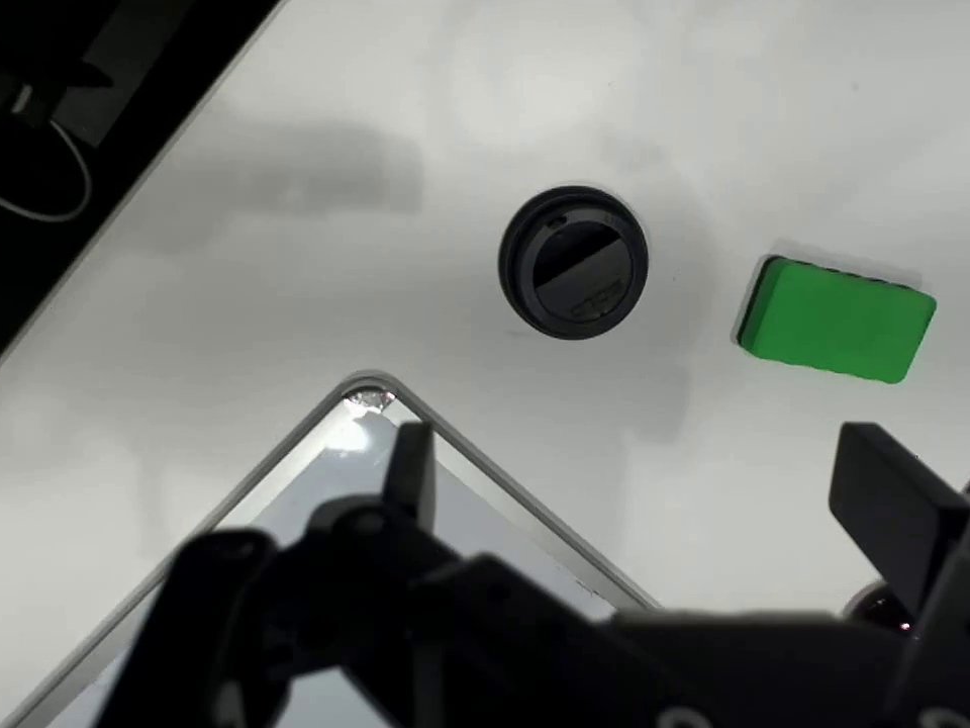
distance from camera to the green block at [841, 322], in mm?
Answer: It's 411 millimeters away.
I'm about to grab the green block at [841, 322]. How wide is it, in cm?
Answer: Roughly 5.5 centimeters.
